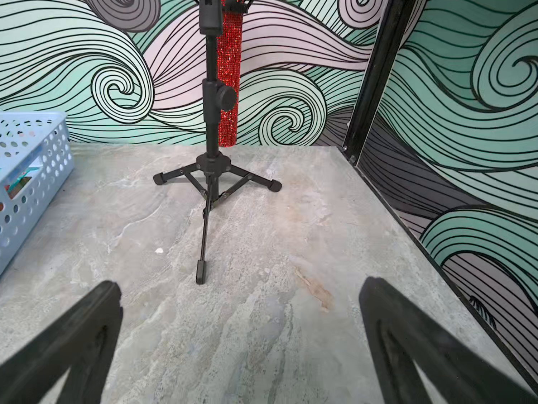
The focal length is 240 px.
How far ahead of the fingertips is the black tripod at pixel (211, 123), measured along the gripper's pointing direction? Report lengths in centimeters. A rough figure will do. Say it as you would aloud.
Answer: twenty-three centimetres
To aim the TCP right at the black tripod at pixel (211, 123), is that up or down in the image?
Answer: up
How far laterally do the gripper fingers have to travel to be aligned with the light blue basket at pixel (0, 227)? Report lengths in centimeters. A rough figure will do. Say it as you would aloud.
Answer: twenty-five centimetres left
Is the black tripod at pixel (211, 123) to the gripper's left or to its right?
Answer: left
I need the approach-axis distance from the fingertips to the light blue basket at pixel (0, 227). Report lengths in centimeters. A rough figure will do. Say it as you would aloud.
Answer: fourteen centimetres
